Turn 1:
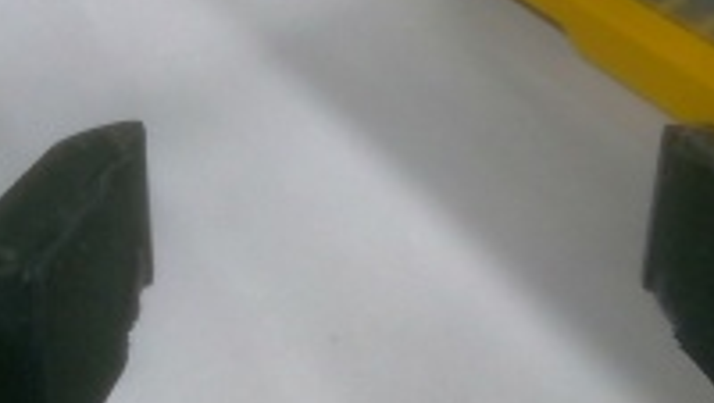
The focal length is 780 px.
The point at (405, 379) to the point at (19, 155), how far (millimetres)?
159 millimetres.
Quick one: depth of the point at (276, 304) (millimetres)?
234 millimetres.
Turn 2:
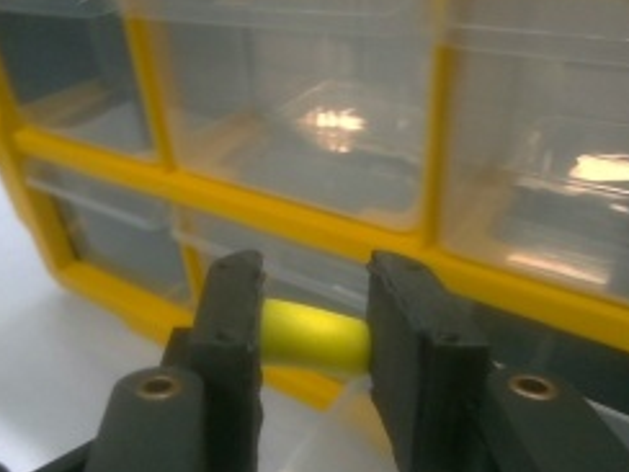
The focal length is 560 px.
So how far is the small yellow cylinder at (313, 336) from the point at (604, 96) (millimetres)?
100 millimetres.
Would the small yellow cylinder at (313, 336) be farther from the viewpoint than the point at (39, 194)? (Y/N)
N.
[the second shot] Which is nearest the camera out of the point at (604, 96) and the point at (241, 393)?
The point at (241, 393).
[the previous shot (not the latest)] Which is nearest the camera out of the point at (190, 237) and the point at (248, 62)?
The point at (190, 237).
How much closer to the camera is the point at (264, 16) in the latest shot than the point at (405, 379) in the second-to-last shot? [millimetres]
52 millimetres.
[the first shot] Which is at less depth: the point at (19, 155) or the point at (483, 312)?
The point at (483, 312).
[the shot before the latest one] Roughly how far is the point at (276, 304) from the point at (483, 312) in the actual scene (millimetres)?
60 millimetres.
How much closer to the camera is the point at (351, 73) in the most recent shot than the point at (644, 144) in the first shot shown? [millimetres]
82 millimetres.
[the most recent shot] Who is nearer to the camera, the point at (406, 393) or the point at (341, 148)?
The point at (406, 393).
